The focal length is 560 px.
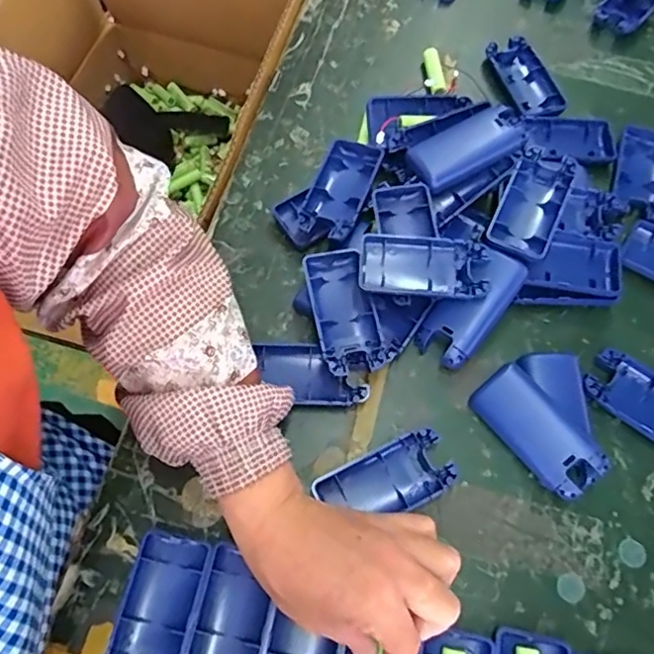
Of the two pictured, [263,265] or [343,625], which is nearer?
[343,625]

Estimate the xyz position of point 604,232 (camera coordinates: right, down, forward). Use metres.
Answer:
(0.218, -0.075, 0.436)

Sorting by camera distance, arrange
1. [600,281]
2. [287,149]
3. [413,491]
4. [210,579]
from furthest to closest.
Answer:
[287,149]
[600,281]
[413,491]
[210,579]

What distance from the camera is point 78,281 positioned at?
29.9cm

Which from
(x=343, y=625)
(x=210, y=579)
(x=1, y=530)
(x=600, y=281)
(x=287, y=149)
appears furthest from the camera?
(x=287, y=149)

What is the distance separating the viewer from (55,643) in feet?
1.114

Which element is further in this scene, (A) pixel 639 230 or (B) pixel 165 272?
(A) pixel 639 230

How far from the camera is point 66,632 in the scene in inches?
13.55

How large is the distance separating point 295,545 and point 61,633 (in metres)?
0.170

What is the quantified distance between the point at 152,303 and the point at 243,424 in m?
0.083

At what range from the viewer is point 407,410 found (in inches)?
15.74

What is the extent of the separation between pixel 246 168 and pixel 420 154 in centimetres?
15.0

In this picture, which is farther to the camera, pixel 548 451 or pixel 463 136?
pixel 463 136

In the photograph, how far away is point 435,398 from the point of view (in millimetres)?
406

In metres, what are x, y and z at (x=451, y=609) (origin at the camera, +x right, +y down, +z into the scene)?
(0.068, 0.154, 0.305)

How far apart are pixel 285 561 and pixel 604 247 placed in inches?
12.86

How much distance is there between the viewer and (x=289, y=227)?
1.444ft

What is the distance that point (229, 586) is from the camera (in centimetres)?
34.8

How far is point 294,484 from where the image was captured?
1.071ft

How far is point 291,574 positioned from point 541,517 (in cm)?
18.3

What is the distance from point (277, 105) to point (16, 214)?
1.044 feet

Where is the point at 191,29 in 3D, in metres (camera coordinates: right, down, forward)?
(-0.169, -0.371, 0.685)

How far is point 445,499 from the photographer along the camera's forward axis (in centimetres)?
37.7
